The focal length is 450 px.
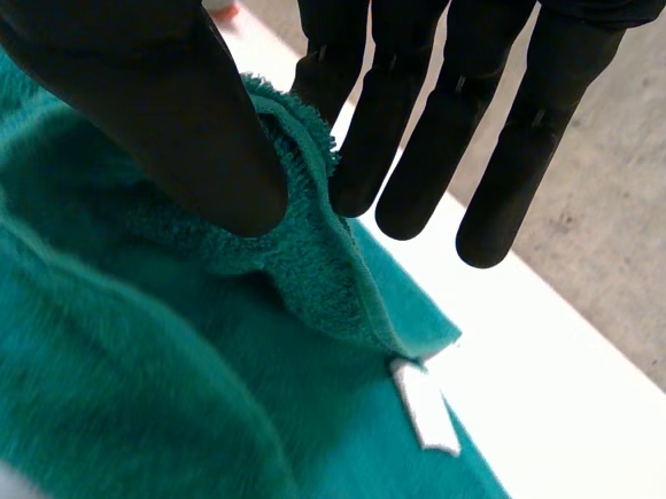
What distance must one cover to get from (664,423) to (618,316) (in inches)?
5.16

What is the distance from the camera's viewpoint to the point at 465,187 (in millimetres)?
626

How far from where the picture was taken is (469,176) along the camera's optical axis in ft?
2.037

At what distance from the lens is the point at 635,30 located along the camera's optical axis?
0.497 metres

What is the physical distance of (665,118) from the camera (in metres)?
0.492

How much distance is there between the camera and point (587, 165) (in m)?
0.540

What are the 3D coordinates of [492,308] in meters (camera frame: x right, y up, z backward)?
(0.152, -0.056, -0.427)

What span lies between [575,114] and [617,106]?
4.3cm

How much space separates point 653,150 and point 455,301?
0.318 metres

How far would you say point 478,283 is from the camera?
451mm

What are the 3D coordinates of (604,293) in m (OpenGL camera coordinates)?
(0.334, -0.054, -0.545)

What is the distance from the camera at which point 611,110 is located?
1.703ft

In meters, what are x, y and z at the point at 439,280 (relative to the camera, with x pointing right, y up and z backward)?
(0.095, -0.028, -0.404)

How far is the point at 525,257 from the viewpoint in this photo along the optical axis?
592 mm

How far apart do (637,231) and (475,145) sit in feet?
0.731

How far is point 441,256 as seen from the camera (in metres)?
0.444

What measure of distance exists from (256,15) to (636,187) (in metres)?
0.651
